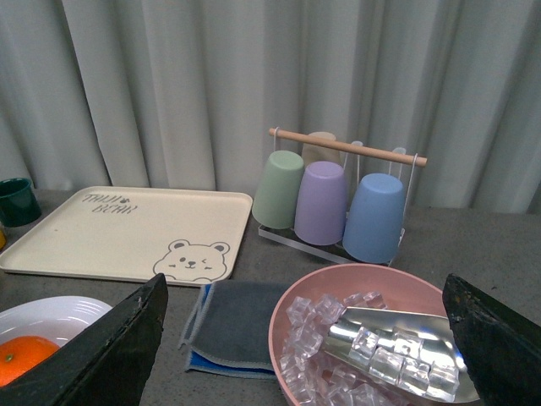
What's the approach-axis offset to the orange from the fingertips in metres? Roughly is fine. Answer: 0.14
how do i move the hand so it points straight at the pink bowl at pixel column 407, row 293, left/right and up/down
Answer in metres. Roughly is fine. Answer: right 0.15, down 0.20
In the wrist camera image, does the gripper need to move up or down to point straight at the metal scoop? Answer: down
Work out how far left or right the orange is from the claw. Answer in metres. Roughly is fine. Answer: left 0.26
